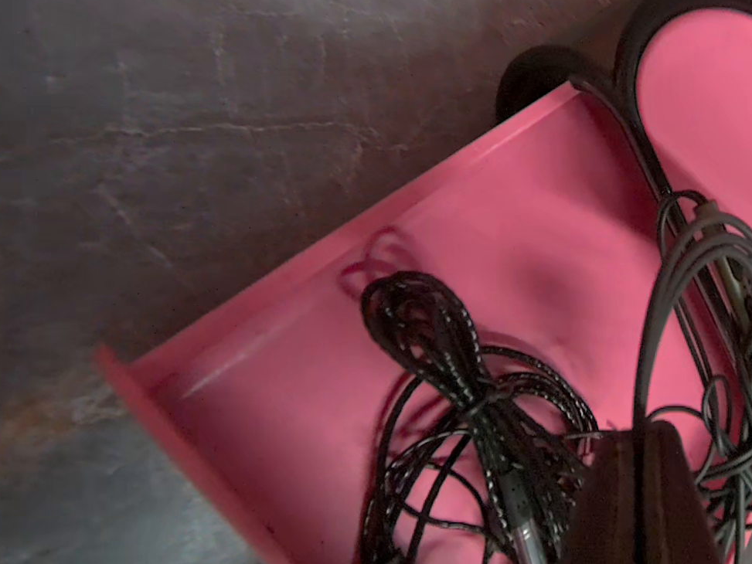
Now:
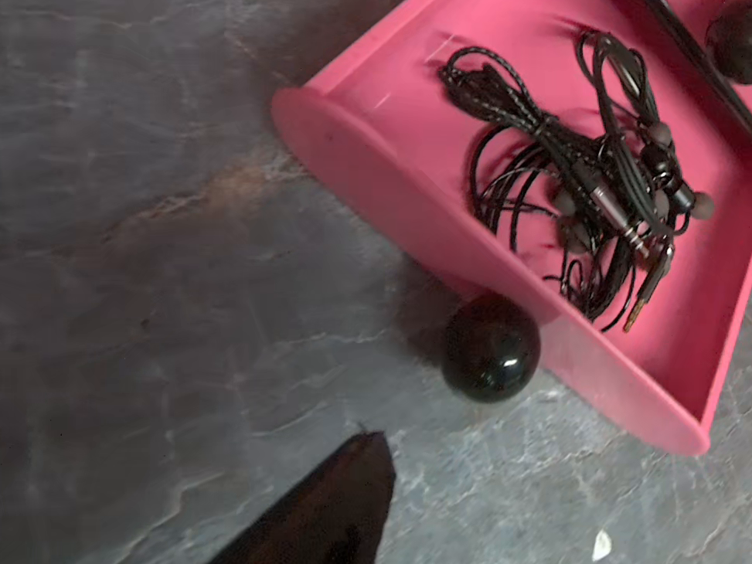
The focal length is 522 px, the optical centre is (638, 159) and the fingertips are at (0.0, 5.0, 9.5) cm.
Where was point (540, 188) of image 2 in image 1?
[471, 460]
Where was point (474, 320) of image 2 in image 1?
out of view
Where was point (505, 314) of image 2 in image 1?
out of view
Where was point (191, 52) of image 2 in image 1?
[26, 214]
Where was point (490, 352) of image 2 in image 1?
out of view
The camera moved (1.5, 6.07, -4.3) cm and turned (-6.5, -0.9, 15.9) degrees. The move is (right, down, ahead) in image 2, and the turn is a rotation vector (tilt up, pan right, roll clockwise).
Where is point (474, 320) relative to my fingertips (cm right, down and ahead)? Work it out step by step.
Match in image 1: out of view, so can't triangulate
Depth by eye ≈ 15.7 cm
Right of the camera ≈ -4.9 cm
Down from the camera ≈ 4.5 cm
From the fingertips = (right, down, depth) − fingertips = (-4.9, 4.5, 15.7) − (0.0, 5.0, 9.5) = (-4.9, -0.5, 6.2) cm
If I closed now, would that point be between the fingertips? no
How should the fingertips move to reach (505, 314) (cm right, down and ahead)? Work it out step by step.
Match in image 1: out of view, so can't triangulate
Depth by eye ≈ 16.0 cm
Right of the camera ≈ -4.1 cm
Down from the camera ≈ 4.4 cm
From the fingertips = (right, down, depth) − fingertips = (-4.1, 4.4, 16.0) − (0.0, 5.0, 9.5) = (-4.1, -0.6, 6.5) cm
If I closed now, would that point be between the fingertips? no
